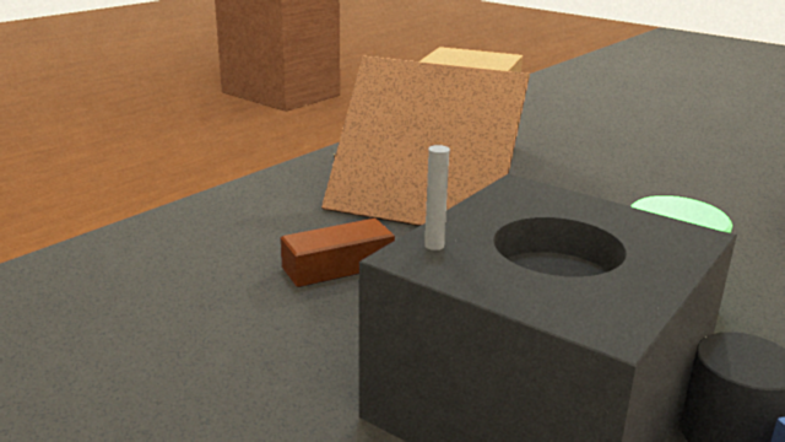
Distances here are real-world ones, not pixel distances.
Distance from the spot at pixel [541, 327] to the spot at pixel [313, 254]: 180 millimetres
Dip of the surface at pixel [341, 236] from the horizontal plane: 0°
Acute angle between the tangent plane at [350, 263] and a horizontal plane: 90°
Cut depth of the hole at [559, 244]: 16 millimetres
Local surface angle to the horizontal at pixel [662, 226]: 0°
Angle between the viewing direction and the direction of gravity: 65°
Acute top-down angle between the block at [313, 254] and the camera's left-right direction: 27°
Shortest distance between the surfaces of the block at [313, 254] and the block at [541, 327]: 64 millimetres
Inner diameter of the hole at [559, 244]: 50 millimetres
